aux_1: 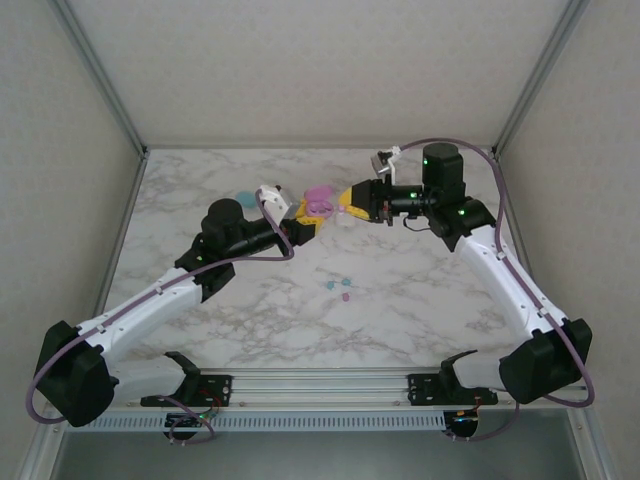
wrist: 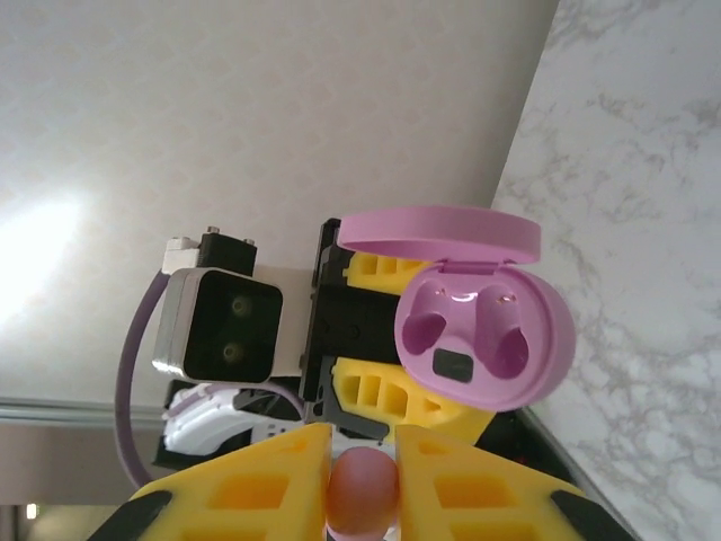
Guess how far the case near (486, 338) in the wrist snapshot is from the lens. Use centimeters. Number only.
12.2
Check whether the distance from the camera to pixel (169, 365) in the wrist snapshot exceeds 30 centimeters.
No
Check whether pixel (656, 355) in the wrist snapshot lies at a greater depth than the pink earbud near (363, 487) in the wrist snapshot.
Yes
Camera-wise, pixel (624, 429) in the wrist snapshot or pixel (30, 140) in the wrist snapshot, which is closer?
pixel (624, 429) in the wrist snapshot
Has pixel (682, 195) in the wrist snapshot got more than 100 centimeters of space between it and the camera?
No
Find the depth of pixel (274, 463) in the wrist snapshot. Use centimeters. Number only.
7.2
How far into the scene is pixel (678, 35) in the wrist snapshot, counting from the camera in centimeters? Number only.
43.7
